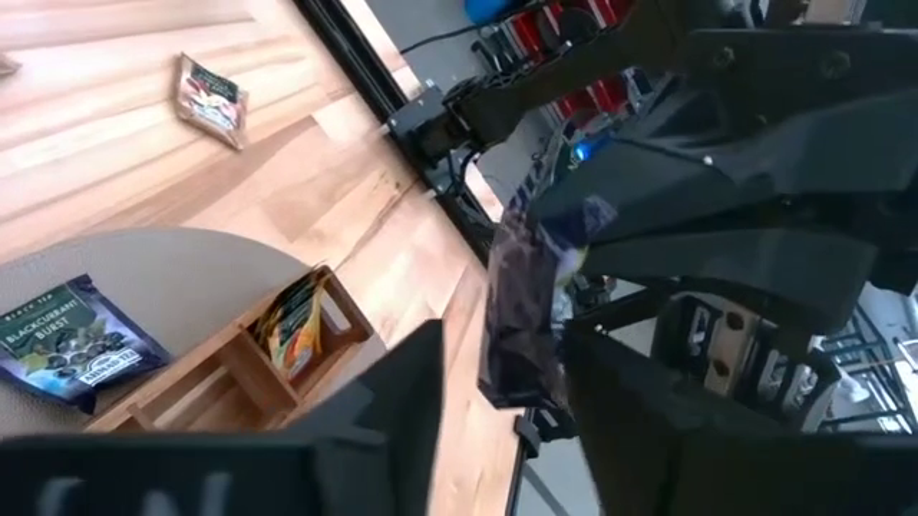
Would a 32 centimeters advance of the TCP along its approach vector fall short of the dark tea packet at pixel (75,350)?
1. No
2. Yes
1.

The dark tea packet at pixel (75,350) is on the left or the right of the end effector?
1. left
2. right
1.

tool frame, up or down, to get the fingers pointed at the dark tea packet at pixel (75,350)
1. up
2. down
2.

